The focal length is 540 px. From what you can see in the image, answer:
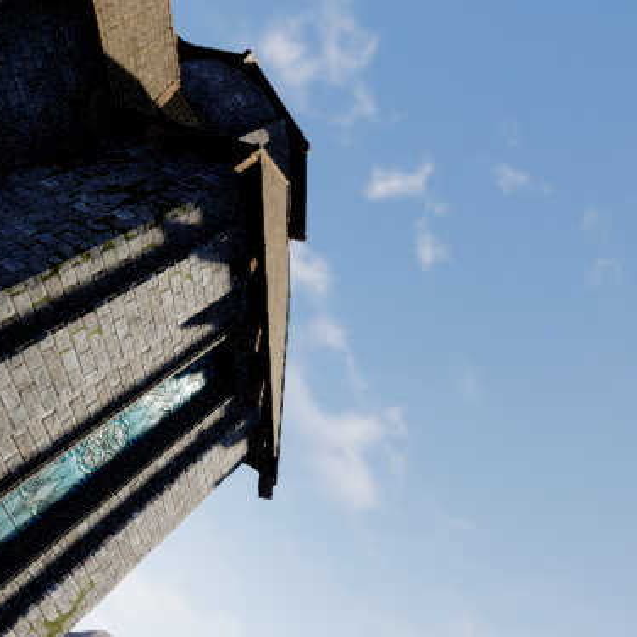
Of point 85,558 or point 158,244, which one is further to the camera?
point 85,558

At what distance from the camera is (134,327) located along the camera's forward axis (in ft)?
22.4

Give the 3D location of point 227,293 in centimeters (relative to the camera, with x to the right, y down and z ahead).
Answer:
(-148, -38, 853)

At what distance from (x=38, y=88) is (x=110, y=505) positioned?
629 cm

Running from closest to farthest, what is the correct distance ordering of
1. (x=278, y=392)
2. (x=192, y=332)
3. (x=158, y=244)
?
1. (x=158, y=244)
2. (x=192, y=332)
3. (x=278, y=392)

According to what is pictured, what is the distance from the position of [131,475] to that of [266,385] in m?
2.76

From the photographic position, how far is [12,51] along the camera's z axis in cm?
748

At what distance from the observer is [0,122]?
7664 mm

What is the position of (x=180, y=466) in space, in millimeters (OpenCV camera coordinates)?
(-2399, 2534, 9046)

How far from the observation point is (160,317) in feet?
23.5

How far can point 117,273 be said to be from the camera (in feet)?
21.5

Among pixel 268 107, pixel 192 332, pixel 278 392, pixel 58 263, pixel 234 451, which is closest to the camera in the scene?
pixel 58 263

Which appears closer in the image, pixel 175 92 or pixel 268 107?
pixel 175 92

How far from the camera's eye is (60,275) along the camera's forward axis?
590 cm

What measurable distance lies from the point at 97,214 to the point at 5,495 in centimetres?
357

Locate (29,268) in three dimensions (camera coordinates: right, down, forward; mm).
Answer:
(-3139, -530, 5736)

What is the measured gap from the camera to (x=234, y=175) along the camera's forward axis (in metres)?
7.84

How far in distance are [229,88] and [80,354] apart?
373 inches

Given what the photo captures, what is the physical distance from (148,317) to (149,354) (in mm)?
807

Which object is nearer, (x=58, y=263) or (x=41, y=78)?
(x=58, y=263)

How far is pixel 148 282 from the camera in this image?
6750 mm

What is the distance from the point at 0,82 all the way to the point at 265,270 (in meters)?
4.47

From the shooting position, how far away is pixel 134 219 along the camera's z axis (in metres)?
6.68
